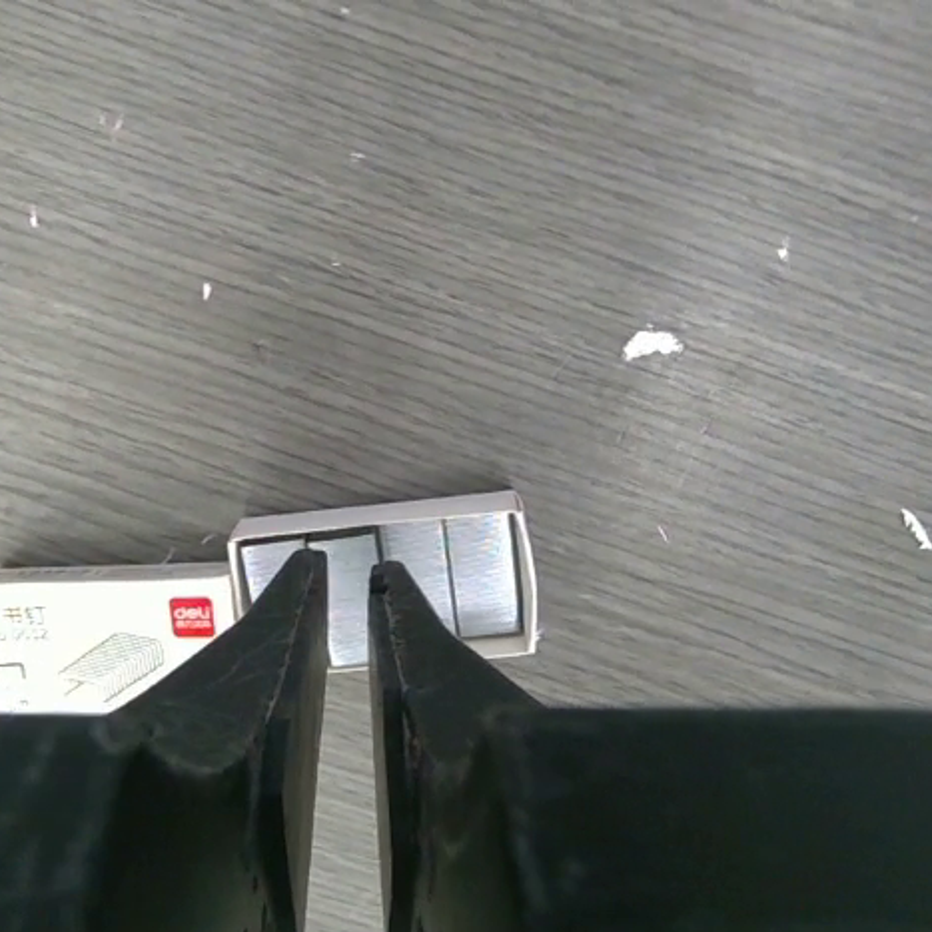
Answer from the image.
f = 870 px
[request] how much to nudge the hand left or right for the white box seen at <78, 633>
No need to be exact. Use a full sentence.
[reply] For the fingers to line up with the white box seen at <78, 633>, the hand should shift 5 centimetres to the left.
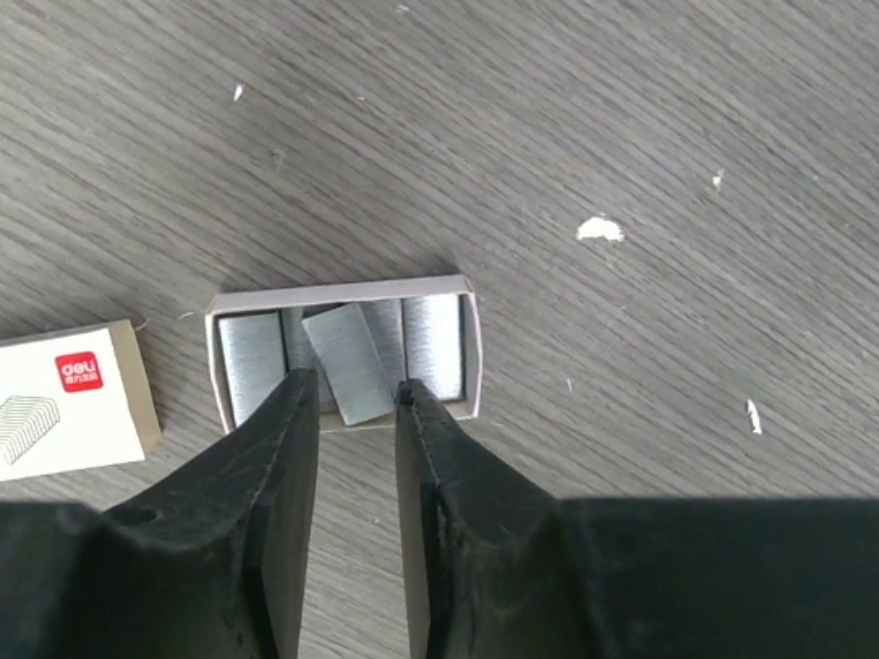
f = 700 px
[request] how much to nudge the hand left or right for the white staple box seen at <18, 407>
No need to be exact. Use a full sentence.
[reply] For the fingers to line up with the white staple box seen at <18, 407>, the hand should shift 7 centimetres to the left.
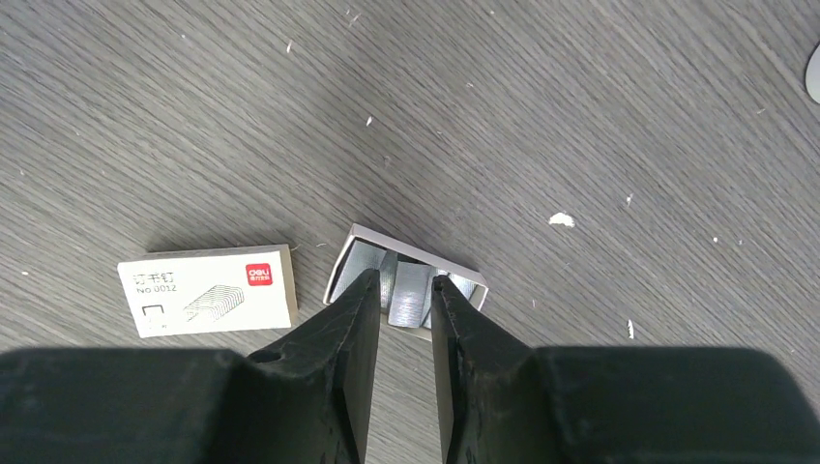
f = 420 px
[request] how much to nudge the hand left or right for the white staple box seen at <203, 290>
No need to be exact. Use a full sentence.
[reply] For the fingers to line up with the white staple box seen at <203, 290>, the hand should shift 7 centimetres to the left.
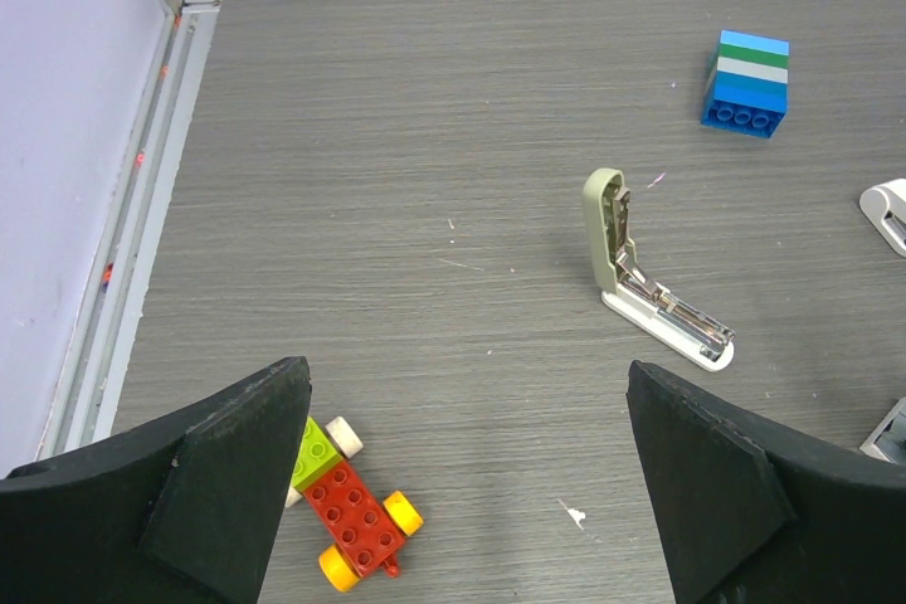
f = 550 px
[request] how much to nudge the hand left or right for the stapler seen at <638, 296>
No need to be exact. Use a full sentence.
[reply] For the fingers to line up with the stapler seen at <638, 296>, the hand should shift 12 centimetres to the right.
